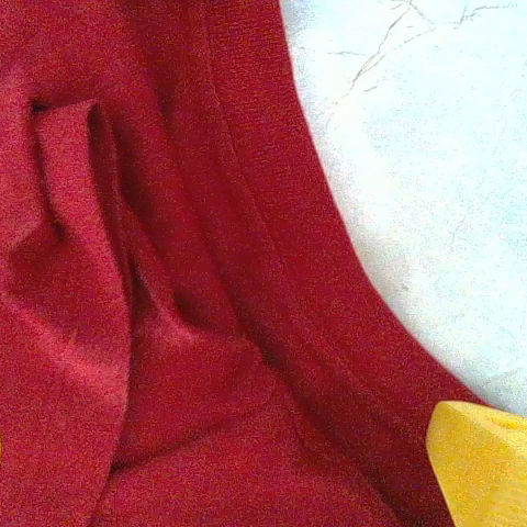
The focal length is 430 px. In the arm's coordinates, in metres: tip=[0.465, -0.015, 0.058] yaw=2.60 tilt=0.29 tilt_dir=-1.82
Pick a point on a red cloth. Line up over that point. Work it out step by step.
Red cloth: pixel (245, 390)
Spot straight below the gripper: (219, 372)
Offset right in the image ≈ 0.007 m
Offset up in the image ≈ -0.008 m
Image right, in the arm's axes = (cos(yaw), sin(yaw)) = (cos(2.60), sin(2.60)) = (-0.857, 0.516)
Image up, in the arm's axes = (-sin(yaw), cos(yaw)) = (-0.516, -0.857)
Move = offset right × image right + offset up × image up = 0.007 × (-0.857, 0.516) + (-0.008) × (-0.516, -0.857) = (-0.002, 0.010) m
Target = tip + move = (0.465, -0.015) + (-0.002, 0.010) = (0.463, -0.005) m
Length of the move = √((-0.002)² + 0.010²) = 0.010 m
Lined up already (within 0.02 m)? 0.010 < 0.02, so yes
